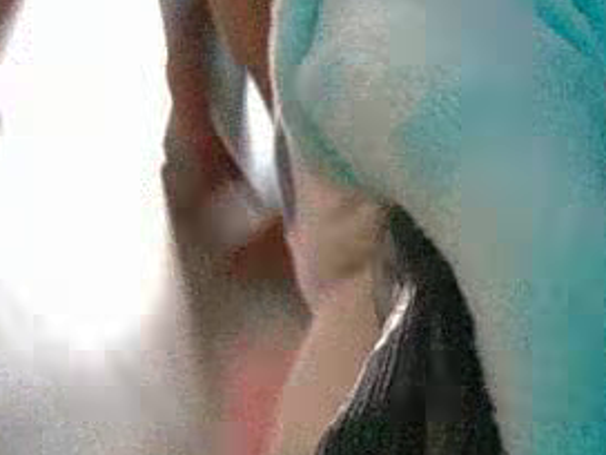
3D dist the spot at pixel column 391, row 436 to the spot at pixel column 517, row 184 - 1.9 cm
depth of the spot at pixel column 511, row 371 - 6.0 cm
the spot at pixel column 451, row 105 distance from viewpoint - 6.7 cm
